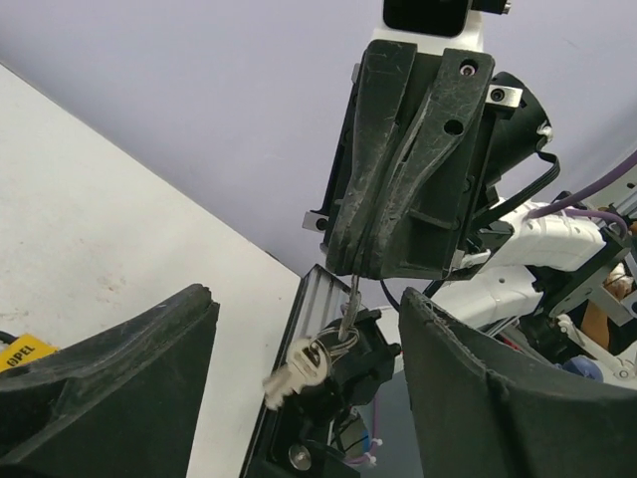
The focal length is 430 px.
### For a person standing where the camera is and facing the same way, which hand, right or left, is farther from the padlock at (26, 349)?
1) left
2) right
2

### Would a gripper moving from the key at (313, 372) to the padlock at (26, 349) need to go rightward in the frame?
1) no
2) yes
1

